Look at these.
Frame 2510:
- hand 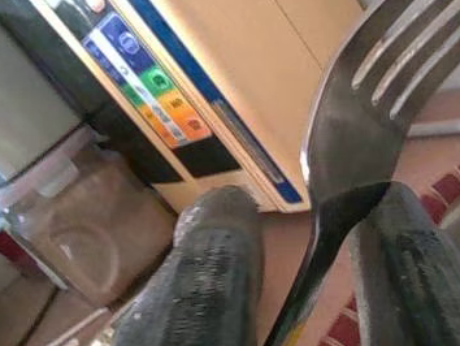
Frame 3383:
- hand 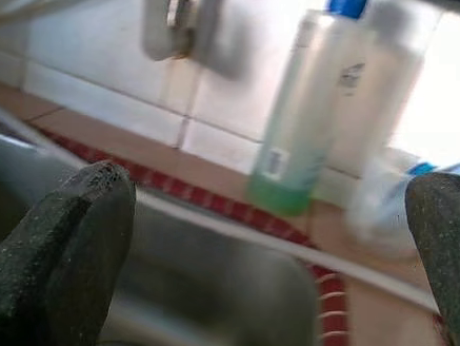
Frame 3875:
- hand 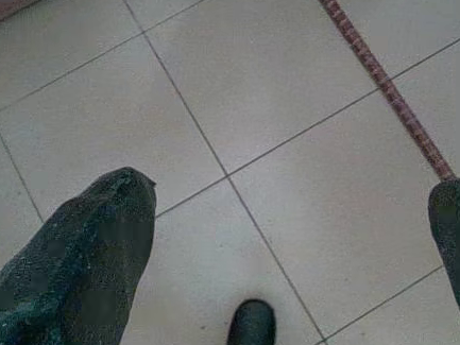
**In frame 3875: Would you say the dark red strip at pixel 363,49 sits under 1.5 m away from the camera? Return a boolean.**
True

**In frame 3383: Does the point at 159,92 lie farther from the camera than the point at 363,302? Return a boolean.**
True

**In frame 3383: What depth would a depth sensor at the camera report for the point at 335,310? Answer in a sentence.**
The point at 335,310 sits 0.297 m from the camera.

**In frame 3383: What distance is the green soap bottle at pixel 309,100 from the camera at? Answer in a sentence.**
The camera sees the green soap bottle at pixel 309,100 at a depth of 0.349 m.

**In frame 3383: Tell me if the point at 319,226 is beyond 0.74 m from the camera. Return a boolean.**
False

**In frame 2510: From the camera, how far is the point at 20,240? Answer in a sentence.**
The depth of the point at 20,240 is 0.499 m.

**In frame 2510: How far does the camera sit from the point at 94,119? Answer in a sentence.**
Relative to the camera, the point at 94,119 sits at a depth of 0.489 m.

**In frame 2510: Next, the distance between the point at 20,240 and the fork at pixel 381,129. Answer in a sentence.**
A straight line from the point at 20,240 to the fork at pixel 381,129 would be 0.468 m long.

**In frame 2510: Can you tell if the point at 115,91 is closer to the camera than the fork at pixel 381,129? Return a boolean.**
False

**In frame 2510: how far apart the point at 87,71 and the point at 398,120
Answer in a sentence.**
From the point at 87,71 to the point at 398,120 it is 0.365 m.

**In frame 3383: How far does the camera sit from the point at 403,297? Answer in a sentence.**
From the lens, the point at 403,297 is about 0.329 m away.

